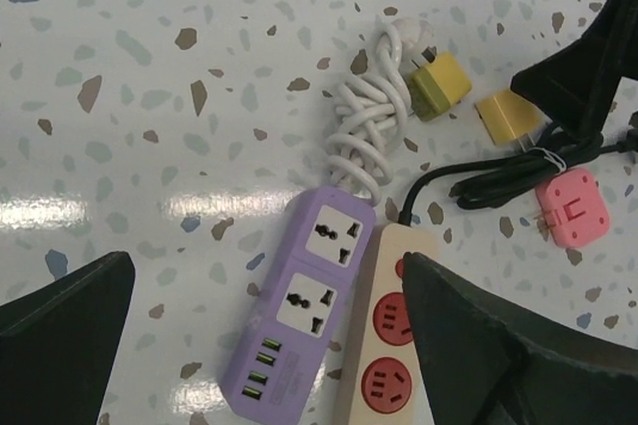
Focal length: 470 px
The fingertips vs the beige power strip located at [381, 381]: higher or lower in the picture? higher
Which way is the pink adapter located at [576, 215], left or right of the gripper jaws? right
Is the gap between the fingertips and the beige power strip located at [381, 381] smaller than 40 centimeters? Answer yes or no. yes
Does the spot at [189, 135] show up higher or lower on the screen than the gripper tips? higher
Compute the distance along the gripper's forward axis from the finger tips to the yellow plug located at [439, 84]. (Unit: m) 0.224
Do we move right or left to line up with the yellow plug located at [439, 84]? right
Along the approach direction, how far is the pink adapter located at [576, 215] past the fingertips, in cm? 16.7
